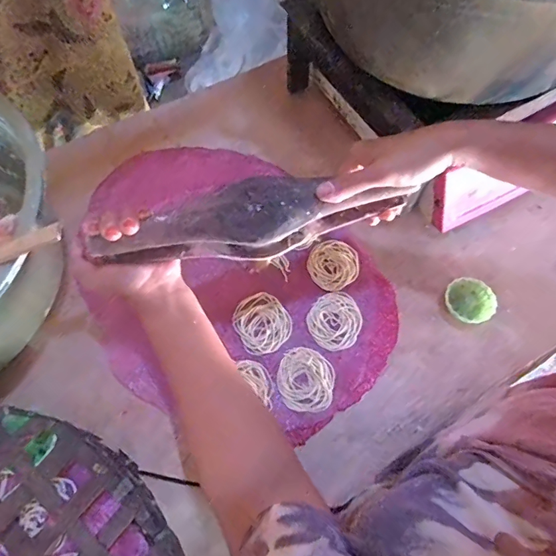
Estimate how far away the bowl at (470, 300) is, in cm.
54.7
